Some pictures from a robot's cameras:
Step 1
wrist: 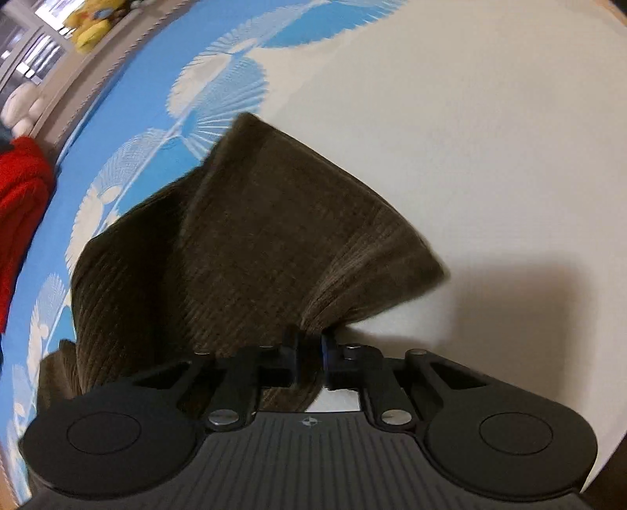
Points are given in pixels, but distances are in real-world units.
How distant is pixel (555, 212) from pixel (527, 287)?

approximately 5.7 centimetres

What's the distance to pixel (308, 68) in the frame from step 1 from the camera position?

approximately 27.0 centimetres

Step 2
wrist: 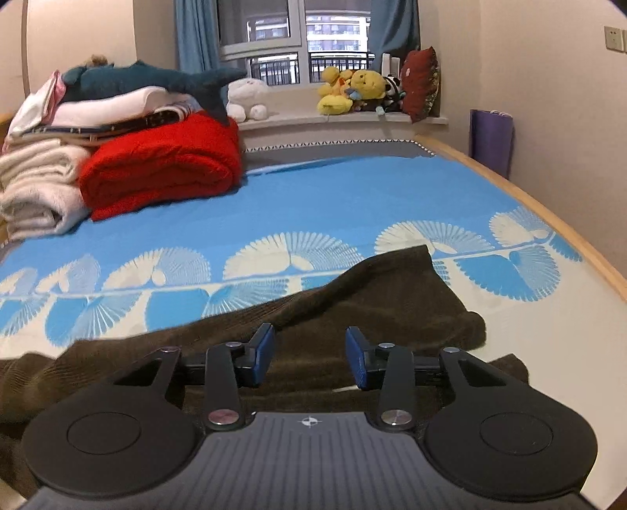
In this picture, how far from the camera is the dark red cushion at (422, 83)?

approximately 112.7 centimetres

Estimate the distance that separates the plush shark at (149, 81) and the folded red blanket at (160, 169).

approximately 39.2 centimetres

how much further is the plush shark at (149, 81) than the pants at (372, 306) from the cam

approximately 34.7 centimetres

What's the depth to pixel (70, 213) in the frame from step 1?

approximately 42.9 centimetres

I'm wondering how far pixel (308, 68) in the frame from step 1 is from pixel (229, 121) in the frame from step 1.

approximately 10.5 centimetres

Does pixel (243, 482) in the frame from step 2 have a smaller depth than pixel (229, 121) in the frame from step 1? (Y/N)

Y

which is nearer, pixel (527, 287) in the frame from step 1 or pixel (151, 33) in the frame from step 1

pixel (527, 287) in the frame from step 1

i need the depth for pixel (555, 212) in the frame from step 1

approximately 14.0 centimetres

